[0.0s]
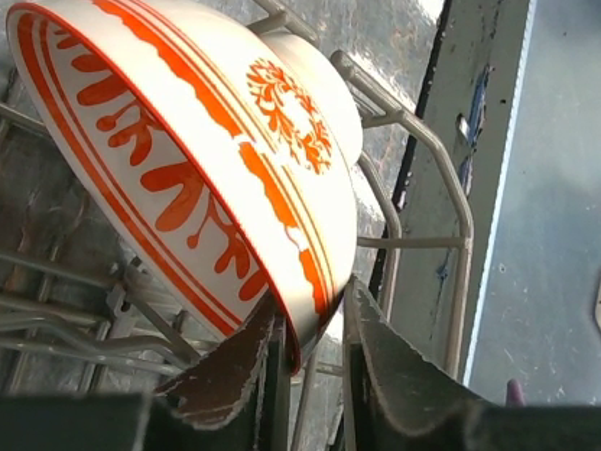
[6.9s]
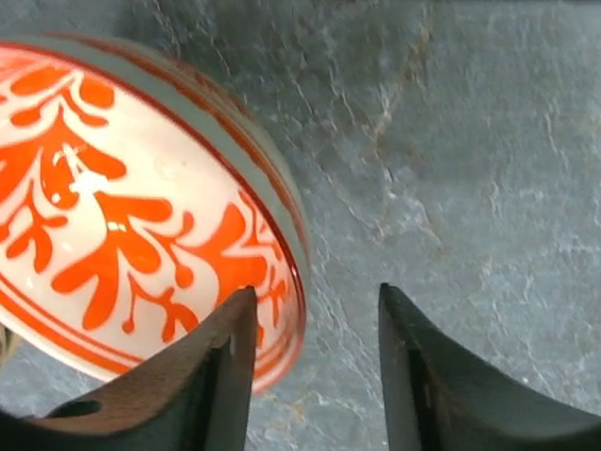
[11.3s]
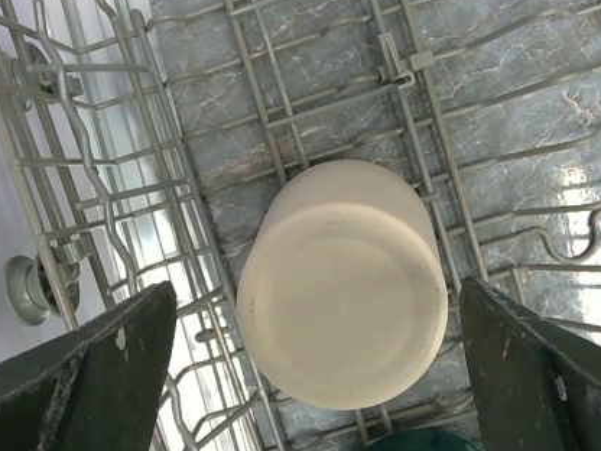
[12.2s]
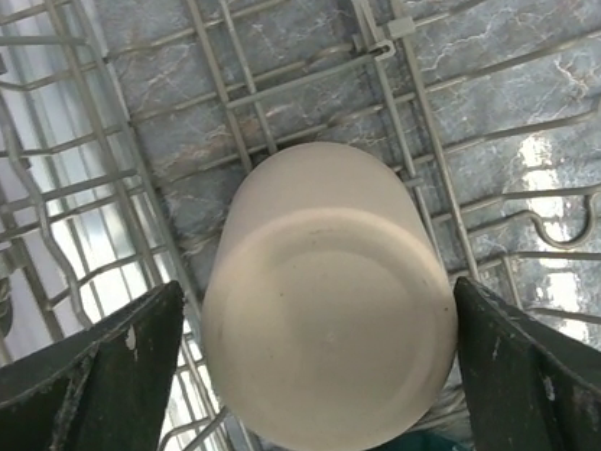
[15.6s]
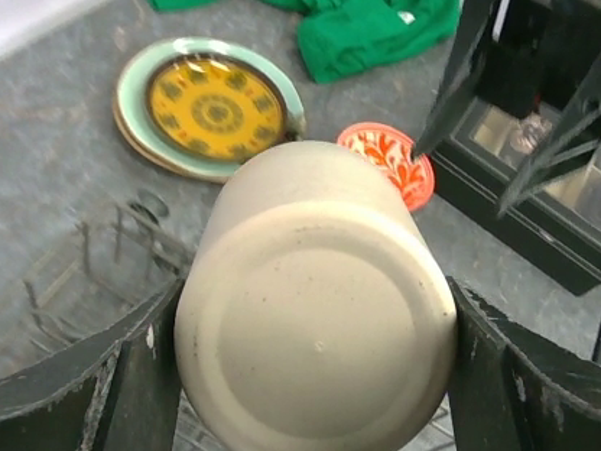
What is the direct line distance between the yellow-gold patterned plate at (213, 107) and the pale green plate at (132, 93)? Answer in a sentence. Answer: distance from the yellow-gold patterned plate at (213, 107) to the pale green plate at (132, 93) is roughly 0.084 metres
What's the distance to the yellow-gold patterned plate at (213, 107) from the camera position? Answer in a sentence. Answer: Looking through the camera, the yellow-gold patterned plate at (213, 107) is about 0.612 metres away.
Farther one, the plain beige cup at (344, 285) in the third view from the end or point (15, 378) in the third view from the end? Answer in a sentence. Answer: Comparing point (15, 378) in the third view from the end and the plain beige cup at (344, 285) in the third view from the end, the more distant object is the plain beige cup at (344, 285) in the third view from the end.
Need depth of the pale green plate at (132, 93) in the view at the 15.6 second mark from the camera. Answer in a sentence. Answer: The photo places the pale green plate at (132, 93) in the view at the 15.6 second mark at a depth of 0.577 metres.
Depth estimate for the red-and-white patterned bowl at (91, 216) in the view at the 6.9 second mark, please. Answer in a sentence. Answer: Looking through the camera, the red-and-white patterned bowl at (91, 216) in the view at the 6.9 second mark is about 0.189 metres away.
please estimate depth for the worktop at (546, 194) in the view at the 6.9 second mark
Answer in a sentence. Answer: The distance from the camera to the worktop at (546, 194) in the view at the 6.9 second mark is 0.160 metres.
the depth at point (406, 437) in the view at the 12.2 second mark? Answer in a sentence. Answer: Point (406, 437) in the view at the 12.2 second mark appears at a camera distance of 0.273 metres.
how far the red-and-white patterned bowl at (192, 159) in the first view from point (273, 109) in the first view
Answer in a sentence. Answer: The distance from the red-and-white patterned bowl at (192, 159) in the first view to point (273, 109) in the first view is 0.024 metres.
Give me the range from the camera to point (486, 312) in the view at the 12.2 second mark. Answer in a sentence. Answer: Point (486, 312) in the view at the 12.2 second mark lies at roughly 0.118 metres from the camera.
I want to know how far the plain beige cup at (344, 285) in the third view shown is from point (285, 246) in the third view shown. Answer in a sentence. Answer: The segment joining the plain beige cup at (344, 285) in the third view shown and point (285, 246) in the third view shown has a length of 0.020 metres.
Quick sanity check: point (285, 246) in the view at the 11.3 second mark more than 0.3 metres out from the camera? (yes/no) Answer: No.
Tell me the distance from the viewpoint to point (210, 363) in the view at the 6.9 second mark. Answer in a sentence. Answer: The camera sees point (210, 363) in the view at the 6.9 second mark at a depth of 0.093 metres.
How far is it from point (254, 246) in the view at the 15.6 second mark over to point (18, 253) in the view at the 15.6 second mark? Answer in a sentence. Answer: The distance of point (254, 246) in the view at the 15.6 second mark from point (18, 253) in the view at the 15.6 second mark is about 0.445 metres.
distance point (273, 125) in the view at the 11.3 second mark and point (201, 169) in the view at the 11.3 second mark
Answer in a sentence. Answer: Going straight from point (273, 125) in the view at the 11.3 second mark to point (201, 169) in the view at the 11.3 second mark covers 0.044 metres.
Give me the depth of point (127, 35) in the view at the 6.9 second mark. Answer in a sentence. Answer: Point (127, 35) in the view at the 6.9 second mark has a depth from the camera of 0.169 metres.
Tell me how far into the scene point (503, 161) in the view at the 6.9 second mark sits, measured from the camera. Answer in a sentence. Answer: The z-distance from the camera to point (503, 161) in the view at the 6.9 second mark is 0.157 metres.
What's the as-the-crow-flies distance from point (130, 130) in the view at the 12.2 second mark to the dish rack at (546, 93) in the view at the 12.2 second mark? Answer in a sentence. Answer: The distance of point (130, 130) in the view at the 12.2 second mark from the dish rack at (546, 93) in the view at the 12.2 second mark is about 0.191 metres.
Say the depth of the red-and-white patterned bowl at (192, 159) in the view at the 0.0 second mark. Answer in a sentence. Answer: The red-and-white patterned bowl at (192, 159) in the view at the 0.0 second mark has a depth from the camera of 0.104 metres.
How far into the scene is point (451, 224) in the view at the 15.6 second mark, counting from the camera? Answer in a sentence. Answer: The depth of point (451, 224) in the view at the 15.6 second mark is 0.663 metres.
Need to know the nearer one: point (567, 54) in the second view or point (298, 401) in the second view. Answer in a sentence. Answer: Between point (567, 54) in the second view and point (298, 401) in the second view, the one closer to the camera is point (567, 54) in the second view.
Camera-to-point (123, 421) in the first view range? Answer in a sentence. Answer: From where the picture was taken, point (123, 421) in the first view is about 0.035 metres away.
